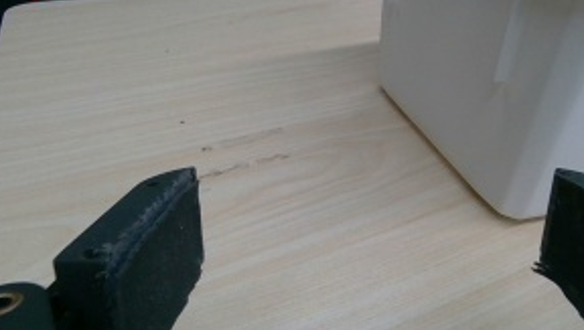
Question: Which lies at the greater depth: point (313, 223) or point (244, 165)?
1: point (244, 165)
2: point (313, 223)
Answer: 1

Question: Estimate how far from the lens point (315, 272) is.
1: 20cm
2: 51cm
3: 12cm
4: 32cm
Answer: 1

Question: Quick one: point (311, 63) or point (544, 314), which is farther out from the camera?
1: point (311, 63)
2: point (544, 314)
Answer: 1

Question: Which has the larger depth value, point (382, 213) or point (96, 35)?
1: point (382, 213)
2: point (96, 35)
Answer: 2

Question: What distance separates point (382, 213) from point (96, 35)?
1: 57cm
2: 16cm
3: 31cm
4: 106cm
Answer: 3

